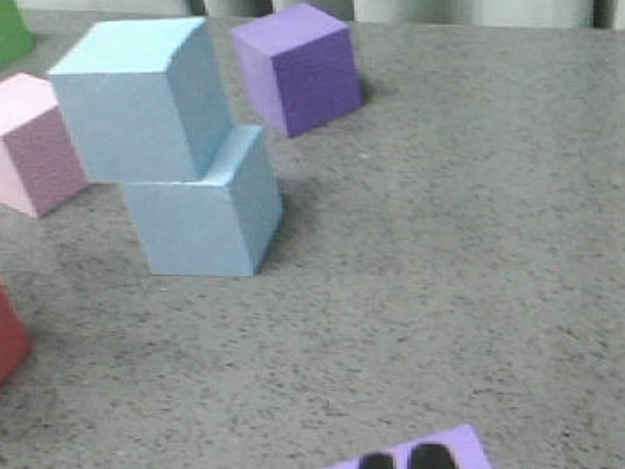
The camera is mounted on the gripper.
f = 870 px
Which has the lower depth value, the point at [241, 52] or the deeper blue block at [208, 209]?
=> the deeper blue block at [208, 209]
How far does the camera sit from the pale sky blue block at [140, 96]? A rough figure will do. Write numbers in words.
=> seventeen inches
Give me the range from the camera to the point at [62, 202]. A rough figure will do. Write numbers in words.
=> twenty-three inches
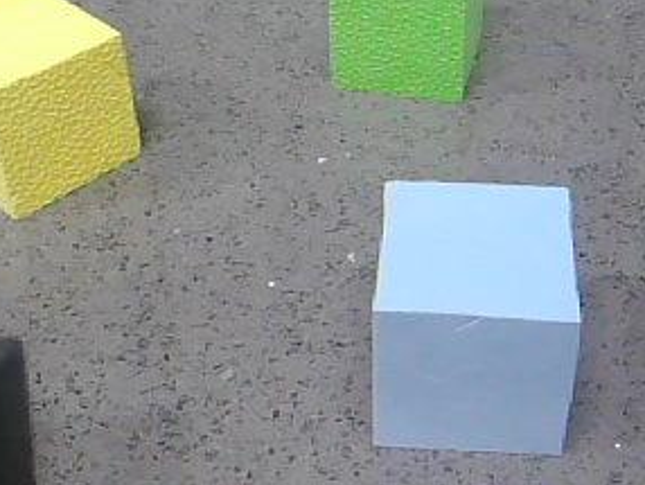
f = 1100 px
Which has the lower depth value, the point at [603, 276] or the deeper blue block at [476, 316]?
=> the deeper blue block at [476, 316]
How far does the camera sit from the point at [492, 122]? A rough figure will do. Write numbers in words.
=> nineteen inches
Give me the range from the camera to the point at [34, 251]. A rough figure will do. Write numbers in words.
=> seventeen inches
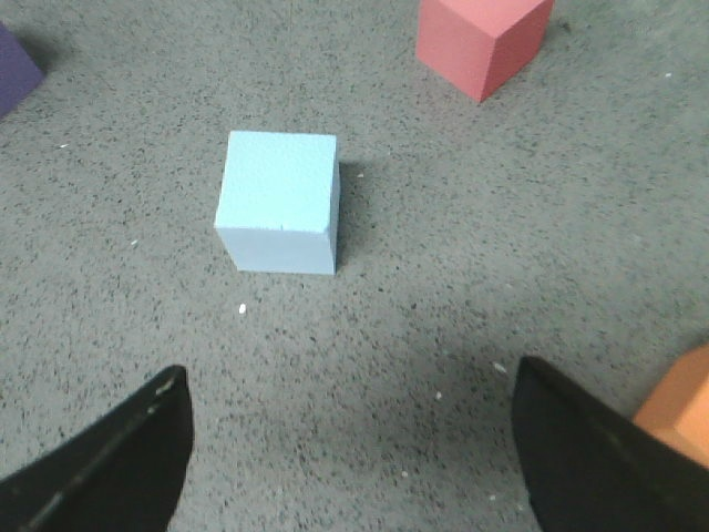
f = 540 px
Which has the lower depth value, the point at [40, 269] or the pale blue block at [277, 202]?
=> the pale blue block at [277, 202]
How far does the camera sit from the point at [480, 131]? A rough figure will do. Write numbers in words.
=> fifteen inches
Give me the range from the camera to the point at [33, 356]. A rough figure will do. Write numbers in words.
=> thirteen inches
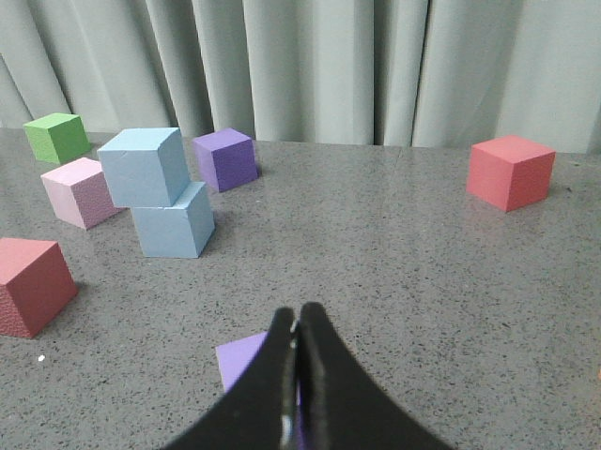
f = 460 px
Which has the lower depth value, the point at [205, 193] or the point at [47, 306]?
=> the point at [47, 306]
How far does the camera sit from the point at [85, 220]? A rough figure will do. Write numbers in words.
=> twenty-two inches
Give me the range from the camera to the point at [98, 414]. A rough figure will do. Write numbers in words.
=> thirteen inches
